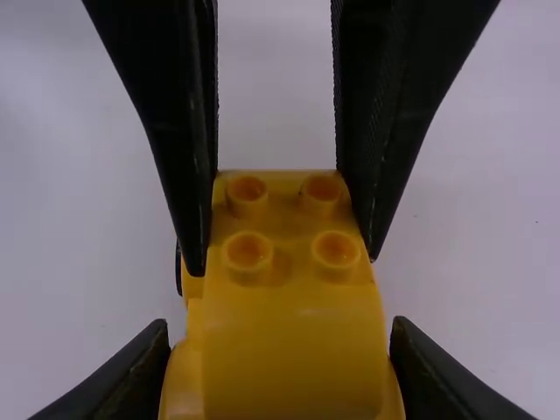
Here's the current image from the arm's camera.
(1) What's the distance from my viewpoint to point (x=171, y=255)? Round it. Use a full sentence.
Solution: Point (x=171, y=255) sits 0.13 m from the camera.
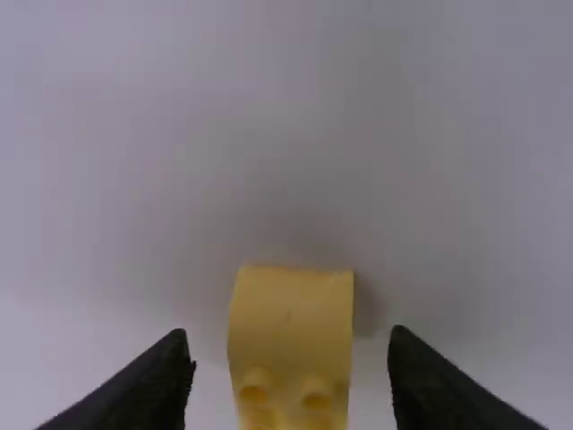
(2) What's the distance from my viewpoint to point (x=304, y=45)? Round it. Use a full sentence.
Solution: Point (x=304, y=45) sits 0.08 m from the camera.
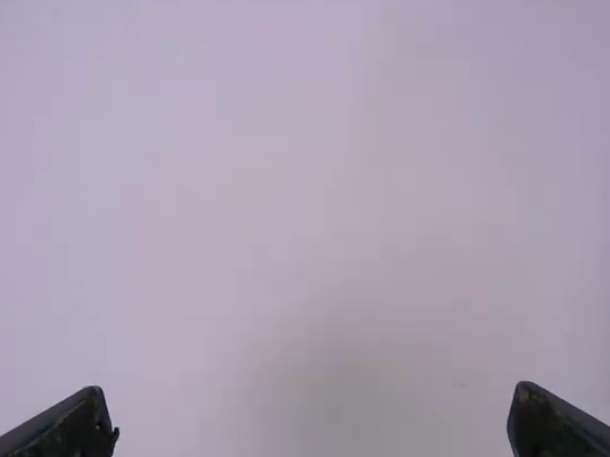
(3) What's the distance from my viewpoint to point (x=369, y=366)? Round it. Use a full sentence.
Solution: Point (x=369, y=366) sits 0.24 m from the camera.
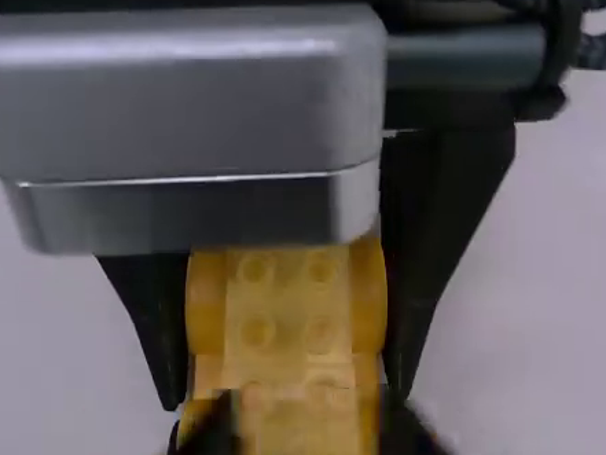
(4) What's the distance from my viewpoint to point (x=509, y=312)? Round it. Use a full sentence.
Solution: Point (x=509, y=312) sits 0.18 m from the camera.
